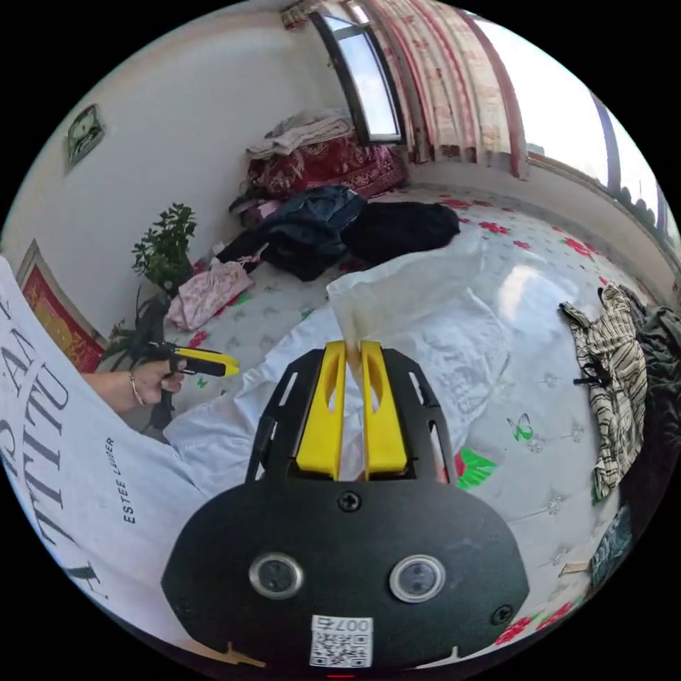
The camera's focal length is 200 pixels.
**Question:** pixel (469, 473) vs pixel (341, 182), which is further away
**Answer:** Pixel (341, 182)

**Question:** Measure the straight-line distance from pixel (469, 473) to pixel (281, 308). Report lengths in cm.
**Answer:** 70.8 centimeters

**Question:** What's the camera's distance to pixel (321, 182) in cm?
**Answer:** 112.0 centimeters

**Question:** Is pixel (211, 193) nearer the camera than pixel (467, 438), or is it the reverse?
**Answer:** Pixel (467, 438)

**Question:** Could you estimate how far pixel (378, 255) is from the camera in cm?
**Answer:** 57.7 centimeters

**Question:** Compute the depth of pixel (281, 308) in camera coordinates. Report lengths in cm.
**Answer:** 68.4 centimeters

